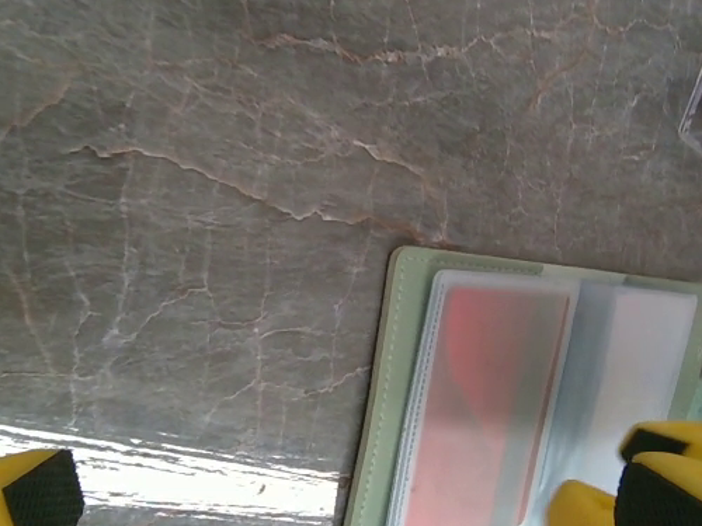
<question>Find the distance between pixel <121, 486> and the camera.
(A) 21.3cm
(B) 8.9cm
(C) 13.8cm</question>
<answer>(C) 13.8cm</answer>
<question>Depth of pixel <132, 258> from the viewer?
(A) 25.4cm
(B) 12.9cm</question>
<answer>(B) 12.9cm</answer>
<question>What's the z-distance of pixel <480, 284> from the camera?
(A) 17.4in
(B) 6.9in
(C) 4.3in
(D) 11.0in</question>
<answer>(B) 6.9in</answer>
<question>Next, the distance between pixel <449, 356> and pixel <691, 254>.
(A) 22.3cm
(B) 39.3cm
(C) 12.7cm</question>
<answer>(C) 12.7cm</answer>
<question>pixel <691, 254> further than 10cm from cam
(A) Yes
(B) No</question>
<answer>(A) Yes</answer>
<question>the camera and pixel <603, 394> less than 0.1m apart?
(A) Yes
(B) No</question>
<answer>(B) No</answer>
